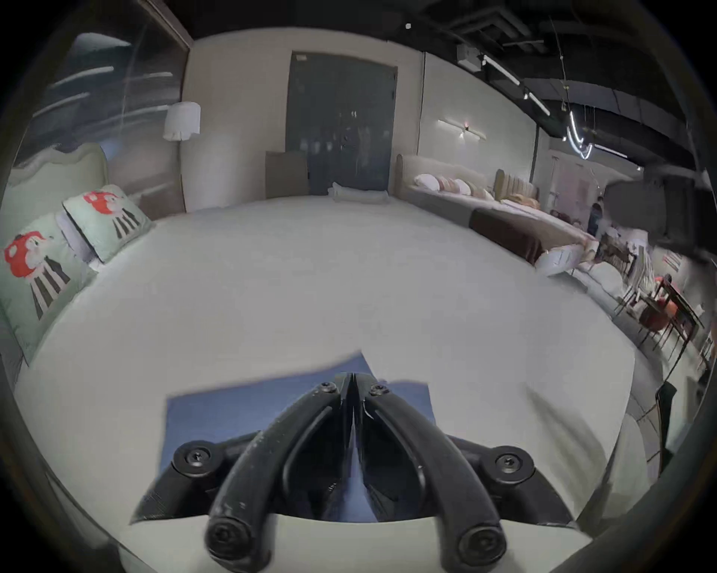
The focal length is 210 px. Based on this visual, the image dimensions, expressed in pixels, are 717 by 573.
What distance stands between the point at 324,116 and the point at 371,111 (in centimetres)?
65.6

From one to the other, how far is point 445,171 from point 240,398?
3.520 metres

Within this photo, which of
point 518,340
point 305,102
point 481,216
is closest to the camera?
point 518,340

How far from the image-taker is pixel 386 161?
2.689 metres

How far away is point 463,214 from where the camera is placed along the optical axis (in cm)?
181.3

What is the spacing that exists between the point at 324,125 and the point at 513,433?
3.030m

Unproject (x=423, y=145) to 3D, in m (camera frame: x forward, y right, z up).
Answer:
(2.660, 0.965, 2.126)

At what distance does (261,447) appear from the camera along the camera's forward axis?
50 millimetres

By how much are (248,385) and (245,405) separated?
0.082ft

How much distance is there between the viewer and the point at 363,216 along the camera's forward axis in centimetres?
80.8

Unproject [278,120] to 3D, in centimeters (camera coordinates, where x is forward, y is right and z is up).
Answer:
(192.6, -97.0, 199.9)

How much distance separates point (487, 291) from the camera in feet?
1.239

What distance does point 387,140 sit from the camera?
2.516 metres

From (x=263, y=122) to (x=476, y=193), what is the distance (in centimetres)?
308.0

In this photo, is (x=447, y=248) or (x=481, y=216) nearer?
(x=447, y=248)

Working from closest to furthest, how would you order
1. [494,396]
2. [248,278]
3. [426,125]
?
[494,396] < [248,278] < [426,125]

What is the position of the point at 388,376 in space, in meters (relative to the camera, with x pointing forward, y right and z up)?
(0.212, 0.031, -0.096)

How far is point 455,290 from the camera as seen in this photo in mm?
375

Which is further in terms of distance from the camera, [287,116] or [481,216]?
[287,116]

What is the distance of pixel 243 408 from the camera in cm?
16.1

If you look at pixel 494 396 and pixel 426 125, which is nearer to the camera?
pixel 494 396

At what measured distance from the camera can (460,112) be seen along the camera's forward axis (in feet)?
8.135

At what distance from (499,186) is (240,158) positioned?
4.522 meters
